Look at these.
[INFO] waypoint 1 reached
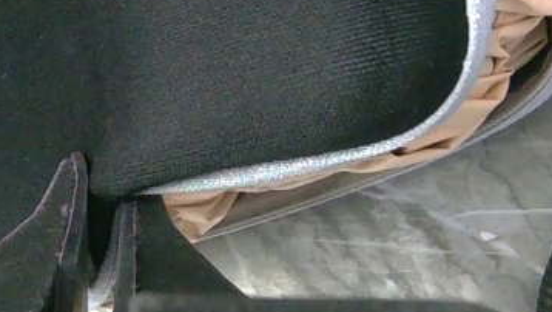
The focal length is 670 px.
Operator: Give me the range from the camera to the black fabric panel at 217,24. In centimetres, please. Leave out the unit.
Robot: 11.5
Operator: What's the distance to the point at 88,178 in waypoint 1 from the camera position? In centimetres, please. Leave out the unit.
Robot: 12.9
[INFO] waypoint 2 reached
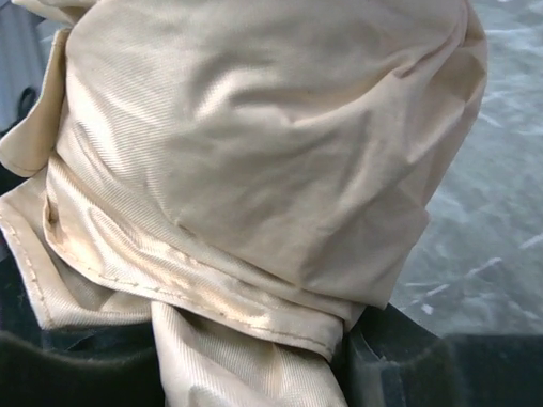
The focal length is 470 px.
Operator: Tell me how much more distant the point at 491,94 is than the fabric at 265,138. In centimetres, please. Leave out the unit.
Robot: 27.6
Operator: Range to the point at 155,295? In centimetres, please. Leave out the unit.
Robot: 8.5
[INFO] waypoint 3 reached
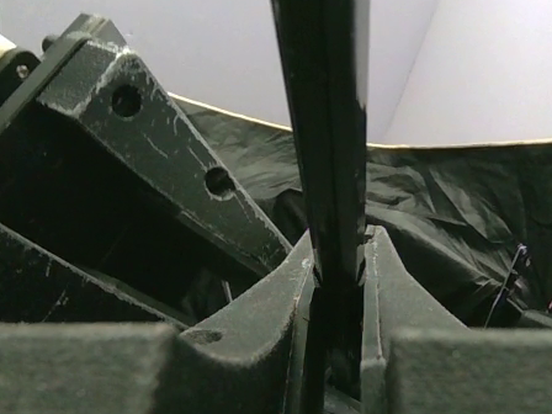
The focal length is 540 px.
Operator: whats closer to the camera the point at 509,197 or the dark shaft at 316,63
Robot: dark shaft at 316,63
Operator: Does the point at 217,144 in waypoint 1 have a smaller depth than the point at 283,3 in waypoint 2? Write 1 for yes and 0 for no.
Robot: 0
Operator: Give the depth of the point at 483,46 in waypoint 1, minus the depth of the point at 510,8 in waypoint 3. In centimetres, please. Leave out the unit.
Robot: -55.0
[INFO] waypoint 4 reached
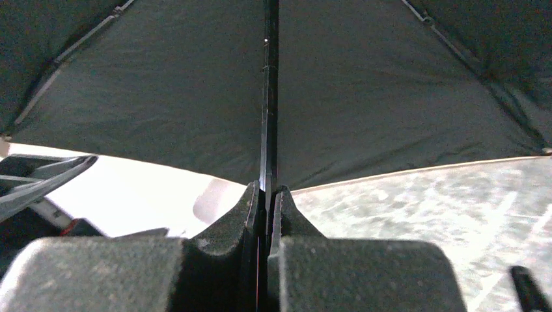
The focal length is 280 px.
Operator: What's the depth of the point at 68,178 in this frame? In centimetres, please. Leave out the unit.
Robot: 20.6
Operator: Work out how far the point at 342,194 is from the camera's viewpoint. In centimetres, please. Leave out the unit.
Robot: 51.8
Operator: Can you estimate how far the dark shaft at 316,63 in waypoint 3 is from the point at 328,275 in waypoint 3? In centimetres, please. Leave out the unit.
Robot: 5.4
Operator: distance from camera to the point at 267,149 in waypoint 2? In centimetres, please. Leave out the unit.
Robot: 7.2
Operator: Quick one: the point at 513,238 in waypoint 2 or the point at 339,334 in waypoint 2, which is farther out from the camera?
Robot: point at 513,238 in waypoint 2
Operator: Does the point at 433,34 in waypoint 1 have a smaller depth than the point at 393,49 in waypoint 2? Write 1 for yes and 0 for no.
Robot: 0
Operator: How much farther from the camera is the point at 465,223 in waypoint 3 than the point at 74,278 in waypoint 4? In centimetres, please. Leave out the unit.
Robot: 34.0
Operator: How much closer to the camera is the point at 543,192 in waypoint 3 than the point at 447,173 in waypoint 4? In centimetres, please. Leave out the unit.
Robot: 8.9
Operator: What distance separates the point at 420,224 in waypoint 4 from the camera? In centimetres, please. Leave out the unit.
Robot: 41.2
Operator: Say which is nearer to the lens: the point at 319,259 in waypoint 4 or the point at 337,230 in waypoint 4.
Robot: point at 319,259 in waypoint 4
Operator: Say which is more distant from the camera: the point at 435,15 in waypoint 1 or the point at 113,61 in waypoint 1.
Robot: point at 113,61 in waypoint 1
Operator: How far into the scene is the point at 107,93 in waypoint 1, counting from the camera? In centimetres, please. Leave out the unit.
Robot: 13.0
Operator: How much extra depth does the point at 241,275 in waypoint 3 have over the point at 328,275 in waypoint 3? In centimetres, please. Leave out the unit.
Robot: 5.7
